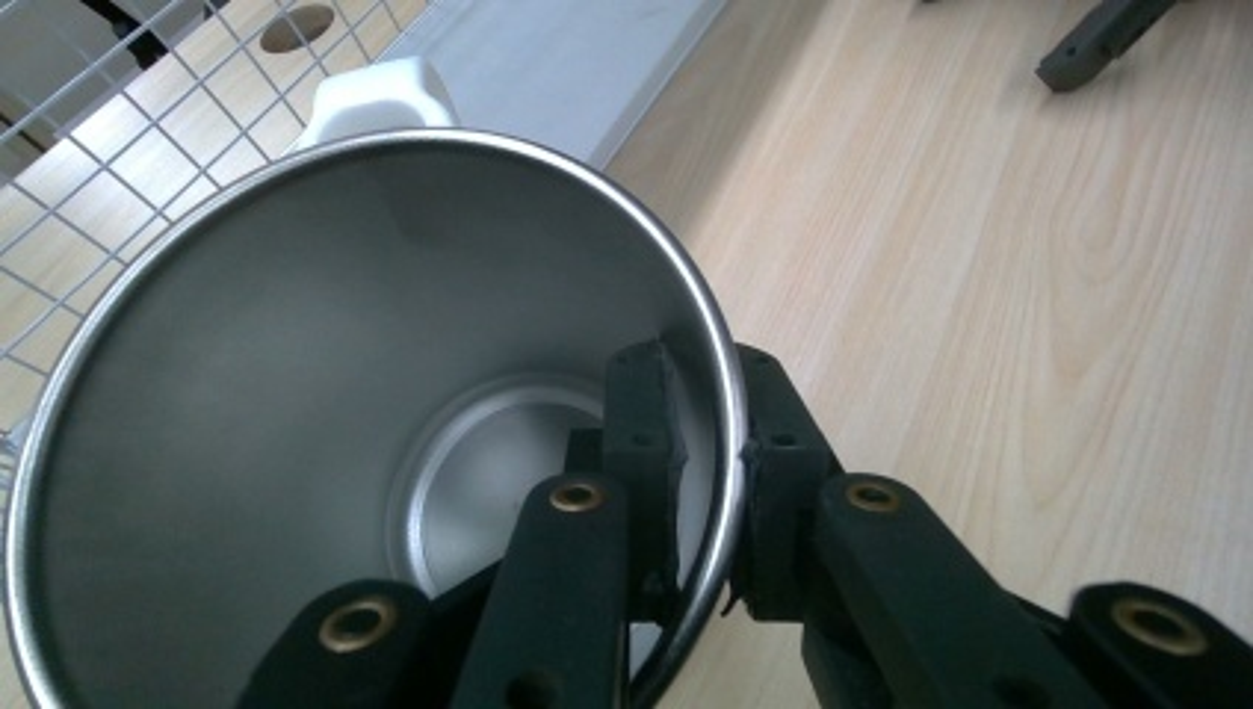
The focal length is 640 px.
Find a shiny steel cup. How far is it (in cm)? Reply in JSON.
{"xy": [323, 385], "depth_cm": 15.6}
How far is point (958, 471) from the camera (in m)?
0.18
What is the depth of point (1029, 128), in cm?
24.4
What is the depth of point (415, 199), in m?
0.13
